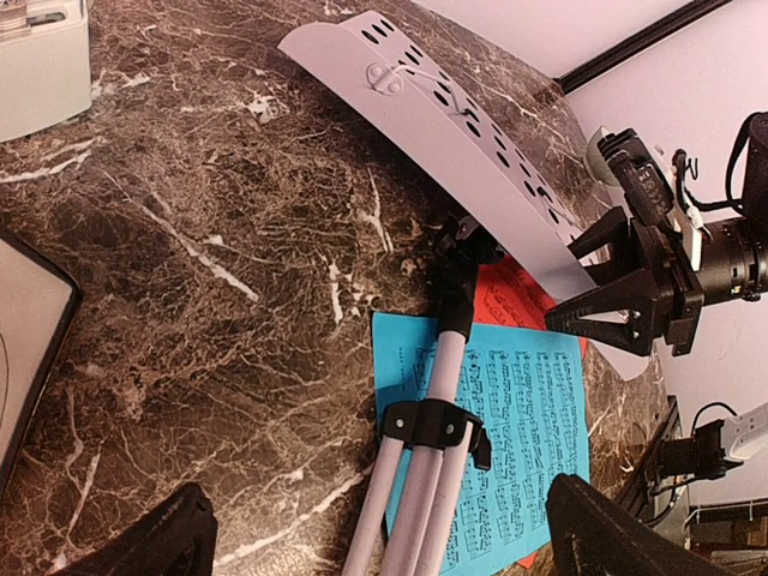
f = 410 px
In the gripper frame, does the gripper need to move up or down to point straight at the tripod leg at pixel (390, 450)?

down

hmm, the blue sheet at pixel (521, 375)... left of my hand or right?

right

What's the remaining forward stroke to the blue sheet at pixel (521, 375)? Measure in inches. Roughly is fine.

9

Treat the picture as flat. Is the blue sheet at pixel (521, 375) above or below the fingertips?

above

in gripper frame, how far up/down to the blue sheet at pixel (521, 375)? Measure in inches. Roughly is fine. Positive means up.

-5

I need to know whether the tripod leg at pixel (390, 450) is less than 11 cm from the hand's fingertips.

no

